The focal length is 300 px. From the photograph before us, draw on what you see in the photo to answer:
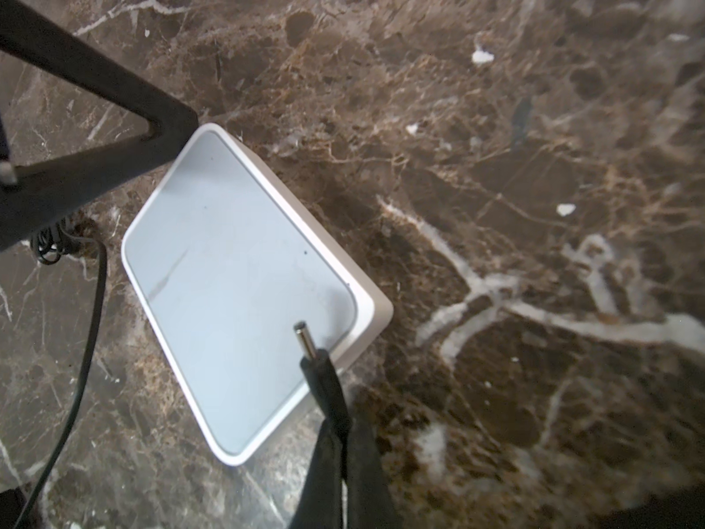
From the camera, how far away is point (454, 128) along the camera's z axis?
10.3cm

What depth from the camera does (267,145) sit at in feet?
0.438

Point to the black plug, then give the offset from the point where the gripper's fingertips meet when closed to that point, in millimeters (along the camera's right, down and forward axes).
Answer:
[313, 354], offset (-8, -26, -12)

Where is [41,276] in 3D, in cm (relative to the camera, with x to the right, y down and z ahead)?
(-20.5, 0.7, 19.0)

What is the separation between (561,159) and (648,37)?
3.9 cm

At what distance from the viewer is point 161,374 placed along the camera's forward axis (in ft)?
0.449

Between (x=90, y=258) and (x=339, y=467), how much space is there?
0.190 meters

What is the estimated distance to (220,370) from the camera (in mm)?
97

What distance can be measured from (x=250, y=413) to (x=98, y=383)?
0.121m

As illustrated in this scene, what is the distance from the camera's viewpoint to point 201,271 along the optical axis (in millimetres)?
108

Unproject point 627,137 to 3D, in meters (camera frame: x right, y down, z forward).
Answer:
(0.077, -0.033, 0.085)

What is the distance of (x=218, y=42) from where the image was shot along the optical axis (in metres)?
0.157

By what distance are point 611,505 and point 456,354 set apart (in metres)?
0.047

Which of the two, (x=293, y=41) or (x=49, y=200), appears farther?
(x=293, y=41)

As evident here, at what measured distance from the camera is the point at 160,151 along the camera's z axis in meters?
0.116

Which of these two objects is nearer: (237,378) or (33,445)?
(237,378)

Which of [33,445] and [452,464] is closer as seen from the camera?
[452,464]

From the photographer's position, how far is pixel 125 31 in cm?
19.6
